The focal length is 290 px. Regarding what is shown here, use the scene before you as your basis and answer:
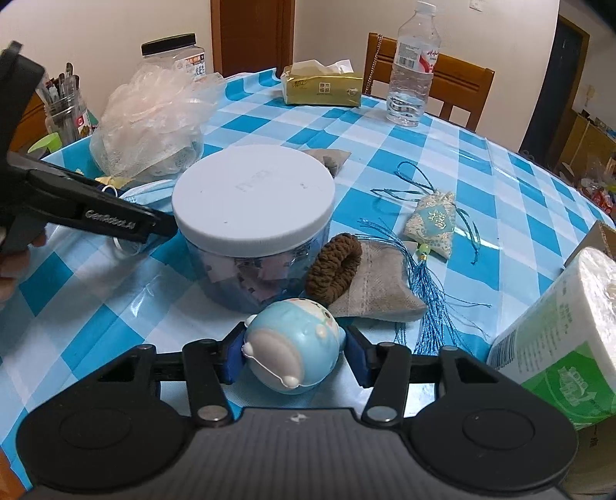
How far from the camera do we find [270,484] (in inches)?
1.59

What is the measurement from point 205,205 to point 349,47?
6.689 ft

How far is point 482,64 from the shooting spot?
118.0 centimetres

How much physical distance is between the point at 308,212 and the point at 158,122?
19.2 centimetres

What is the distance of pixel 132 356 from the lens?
0.276 feet

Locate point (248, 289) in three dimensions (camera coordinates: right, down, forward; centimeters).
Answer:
(-3.0, 1.5, 16.6)

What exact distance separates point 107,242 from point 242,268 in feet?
0.53

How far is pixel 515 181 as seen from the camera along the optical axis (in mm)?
336

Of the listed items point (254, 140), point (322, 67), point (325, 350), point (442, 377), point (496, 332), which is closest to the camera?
point (442, 377)

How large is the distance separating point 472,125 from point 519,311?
0.71 meters

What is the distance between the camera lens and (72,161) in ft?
0.76

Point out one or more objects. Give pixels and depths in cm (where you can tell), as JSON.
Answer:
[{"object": "water bottle", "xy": [412, 69]}, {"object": "green tissue pack", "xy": [558, 330]}, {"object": "white lid", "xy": [252, 200], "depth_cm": 15.0}, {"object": "tissue box", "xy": [321, 87], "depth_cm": 41.1}, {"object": "tasselled sachet", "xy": [432, 221], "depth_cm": 22.3}, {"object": "brown hair tie", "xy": [332, 265]}]

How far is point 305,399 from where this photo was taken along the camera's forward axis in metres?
0.15

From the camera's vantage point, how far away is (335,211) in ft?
0.83

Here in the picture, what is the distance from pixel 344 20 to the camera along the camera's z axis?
1.38m

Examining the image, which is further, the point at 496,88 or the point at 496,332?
the point at 496,88

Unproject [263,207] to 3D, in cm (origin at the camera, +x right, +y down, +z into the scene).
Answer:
(-1.9, -3.0, 14.7)

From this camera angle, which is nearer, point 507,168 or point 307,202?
point 307,202
